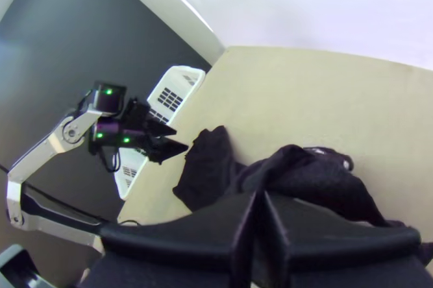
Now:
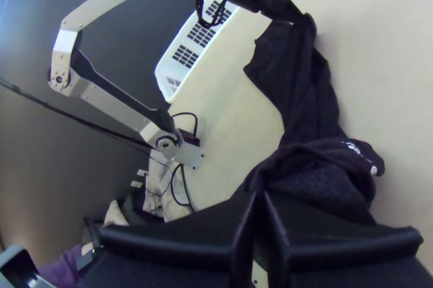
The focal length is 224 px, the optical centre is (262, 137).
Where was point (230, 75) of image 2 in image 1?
[168, 187]
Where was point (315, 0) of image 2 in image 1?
[242, 110]
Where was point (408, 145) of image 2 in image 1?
hidden
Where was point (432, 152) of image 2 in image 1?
out of view
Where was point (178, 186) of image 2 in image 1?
hidden
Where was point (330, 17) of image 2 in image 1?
[253, 135]
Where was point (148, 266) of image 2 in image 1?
on the gripper
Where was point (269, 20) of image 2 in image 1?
[202, 130]
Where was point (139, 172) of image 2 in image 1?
hidden
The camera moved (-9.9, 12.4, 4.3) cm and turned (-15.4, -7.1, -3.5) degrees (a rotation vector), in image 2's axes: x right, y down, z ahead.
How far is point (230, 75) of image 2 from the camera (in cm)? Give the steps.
Match in image 1: (168, 187)
Lens distortion: too large to triangulate
Estimated depth ≈ 54.4 cm
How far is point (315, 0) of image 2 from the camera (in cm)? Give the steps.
Match in image 1: (242, 110)
Lens distortion: too large to triangulate
Estimated depth ≈ 44.4 cm
